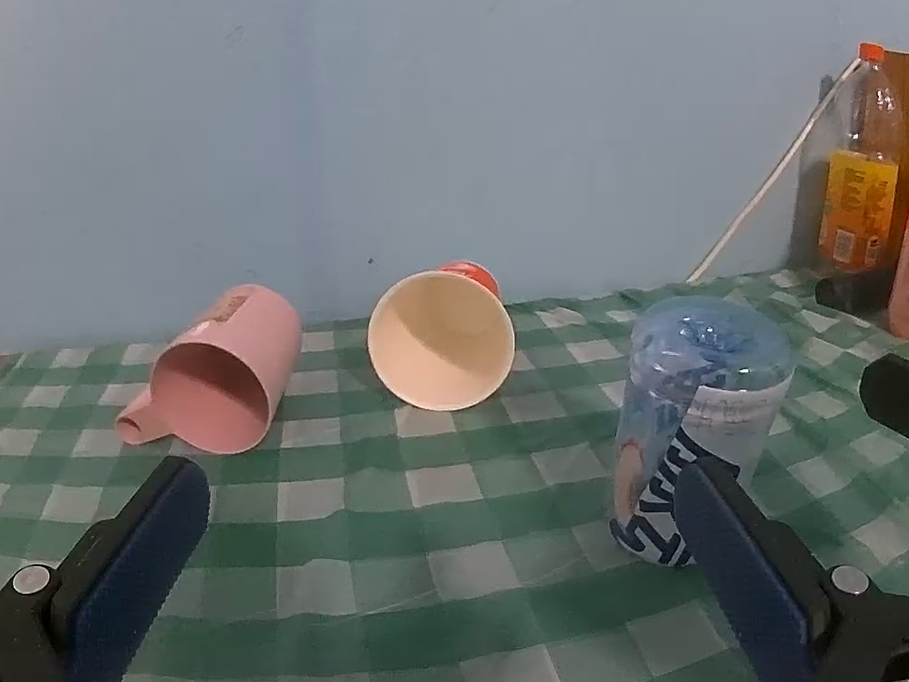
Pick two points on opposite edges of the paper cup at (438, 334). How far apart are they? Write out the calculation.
Physical size ≈ 9.1 cm
Edge pixels: (418, 273), (463, 408)
Size in pixels = √((463 − 418)² + (408 − 273)²) = 142 px
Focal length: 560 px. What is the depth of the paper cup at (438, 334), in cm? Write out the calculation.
Depth = focal length × physical size ÷ size in pixels = 560 × 9.1 ÷ 142 = 35.9 cm
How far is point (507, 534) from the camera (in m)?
0.247
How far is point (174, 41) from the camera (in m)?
0.360
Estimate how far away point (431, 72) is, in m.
0.415
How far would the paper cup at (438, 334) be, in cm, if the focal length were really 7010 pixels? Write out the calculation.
Depth = focal length × physical size ÷ size in pixels = 7010 × 9.1 ÷ 142 = 449.2 cm
